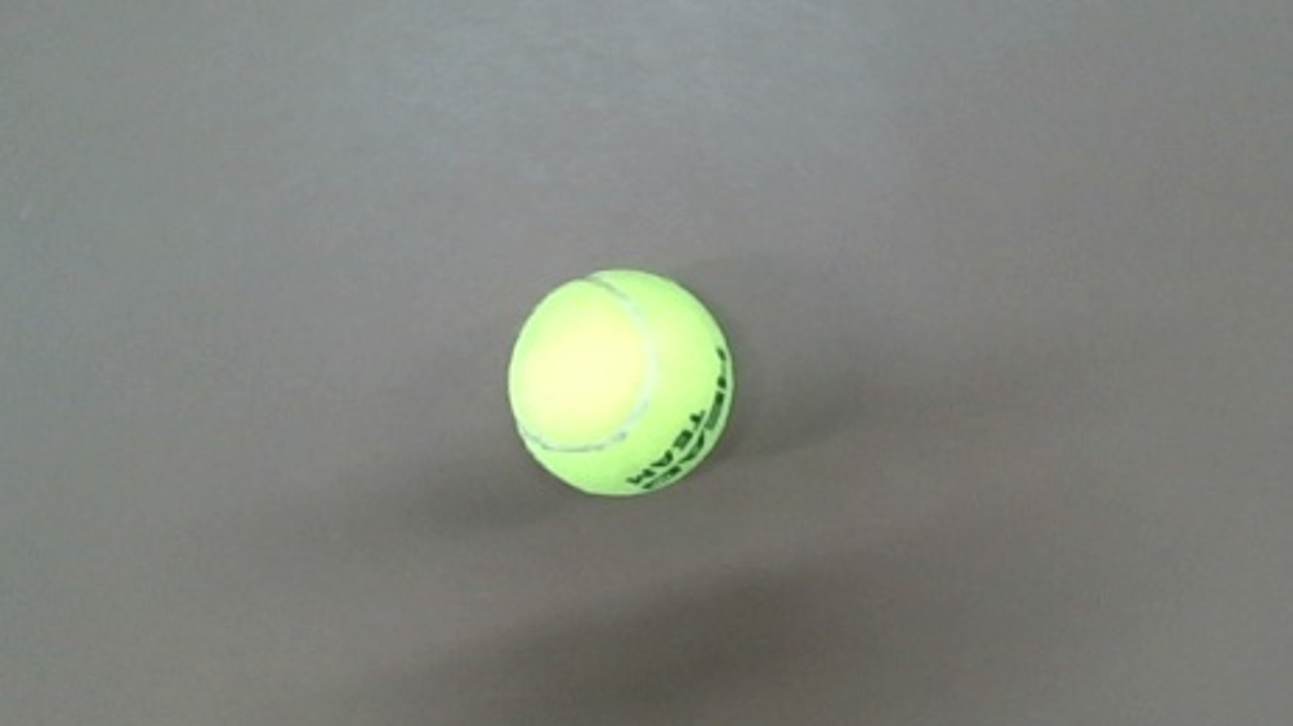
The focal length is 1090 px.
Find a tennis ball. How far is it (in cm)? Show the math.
Position in the image: (618, 364)
Opposite edges: (509, 383), (733, 383)
Size in the image = 733 − 509 = 224 px
True size ≈ 6.4 cm
Distance = focal length × true size ÷ size in the image = 1090 × 6.4 ÷ 224 = 31.1 cm
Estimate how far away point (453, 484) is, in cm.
35.3
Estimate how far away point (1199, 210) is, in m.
0.340
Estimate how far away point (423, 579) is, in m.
0.358
